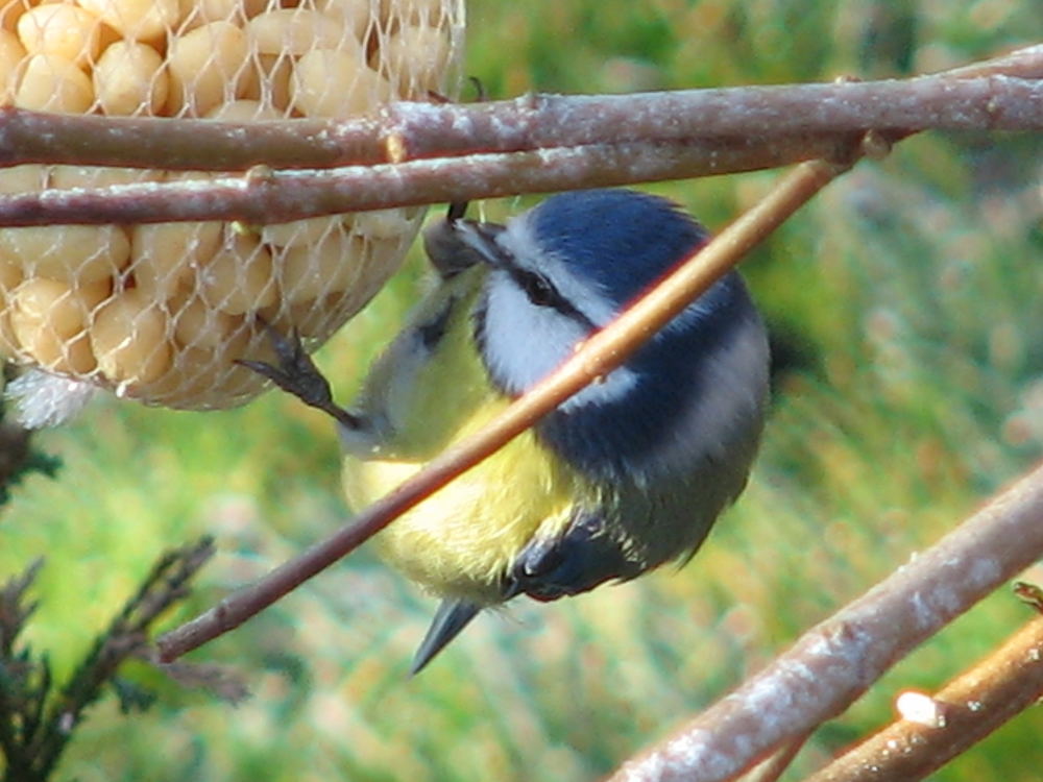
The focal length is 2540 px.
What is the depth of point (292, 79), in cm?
28.5
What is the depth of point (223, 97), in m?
0.28
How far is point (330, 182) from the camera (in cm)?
21.8
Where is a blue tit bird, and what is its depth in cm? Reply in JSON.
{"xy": [579, 451], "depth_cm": 34.3}
